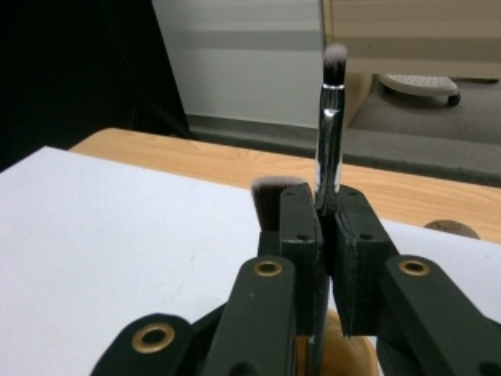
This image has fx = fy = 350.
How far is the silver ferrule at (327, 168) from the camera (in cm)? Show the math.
True size ≈ 3.4 cm
Edge pixels: (325, 215), (332, 87)
Apparent size = sqrt((332 - 325)^2 + (215 - 87)^2) = 128 px
Distance = focal length * true size / apparent size = 350 * 3.4 / 128 = 9.3 cm
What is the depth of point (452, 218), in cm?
32.0
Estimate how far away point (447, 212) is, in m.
0.327
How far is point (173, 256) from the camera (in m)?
0.304
